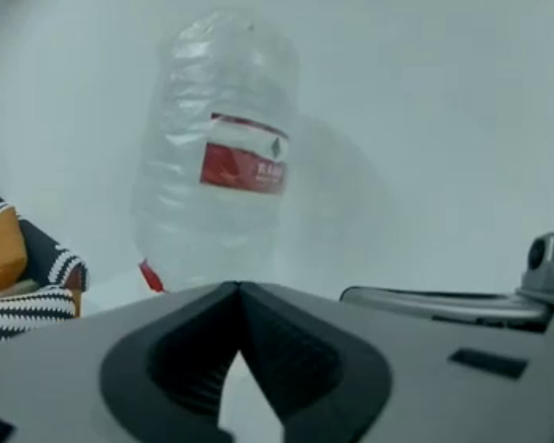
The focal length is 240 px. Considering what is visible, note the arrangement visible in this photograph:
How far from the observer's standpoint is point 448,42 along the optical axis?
1.513ft

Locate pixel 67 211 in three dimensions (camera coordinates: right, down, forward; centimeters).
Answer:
(-82.6, 0.0, 75.6)

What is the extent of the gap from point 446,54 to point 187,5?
32.39 inches

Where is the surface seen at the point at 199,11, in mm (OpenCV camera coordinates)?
(-236, -672, 562)

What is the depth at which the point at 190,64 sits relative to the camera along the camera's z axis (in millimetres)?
282

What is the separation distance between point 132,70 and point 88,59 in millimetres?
329

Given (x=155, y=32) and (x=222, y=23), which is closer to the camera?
(x=222, y=23)

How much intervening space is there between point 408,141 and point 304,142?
0.807ft

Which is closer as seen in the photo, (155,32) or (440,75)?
(440,75)

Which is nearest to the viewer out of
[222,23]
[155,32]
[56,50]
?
[222,23]

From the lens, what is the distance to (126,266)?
716 mm

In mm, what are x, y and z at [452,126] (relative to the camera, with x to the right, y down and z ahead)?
(431, -203, 494)

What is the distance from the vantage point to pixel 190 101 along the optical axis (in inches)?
11.43

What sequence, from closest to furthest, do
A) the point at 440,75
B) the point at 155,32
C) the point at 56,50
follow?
the point at 440,75
the point at 155,32
the point at 56,50

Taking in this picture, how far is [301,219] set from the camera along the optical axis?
0.579 m

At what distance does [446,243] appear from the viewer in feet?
1.746

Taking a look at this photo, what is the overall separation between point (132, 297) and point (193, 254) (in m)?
0.568

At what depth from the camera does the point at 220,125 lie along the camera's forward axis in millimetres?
295

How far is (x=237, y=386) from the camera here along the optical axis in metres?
0.384

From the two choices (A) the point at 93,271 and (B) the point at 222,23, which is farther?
(A) the point at 93,271

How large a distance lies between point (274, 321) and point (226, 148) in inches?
10.37

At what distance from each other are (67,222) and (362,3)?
1281 mm

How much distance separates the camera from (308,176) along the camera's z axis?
0.565 meters
